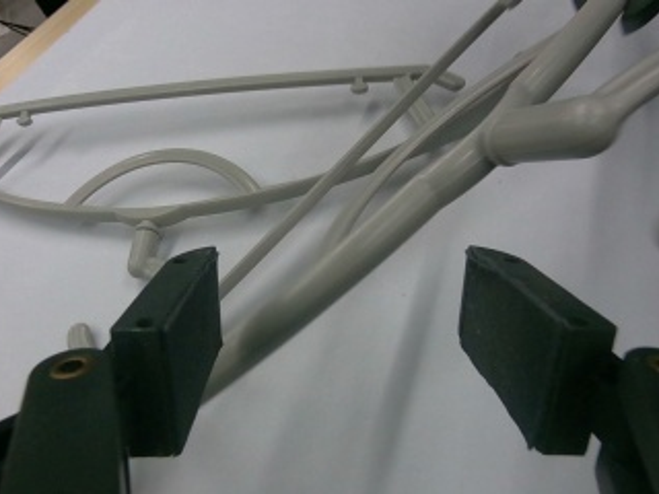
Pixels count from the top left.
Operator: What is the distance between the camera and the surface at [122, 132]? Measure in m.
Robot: 0.310
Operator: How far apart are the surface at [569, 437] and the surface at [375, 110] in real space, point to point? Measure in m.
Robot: 0.242
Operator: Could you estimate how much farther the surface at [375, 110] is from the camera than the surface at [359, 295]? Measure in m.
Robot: 0.075
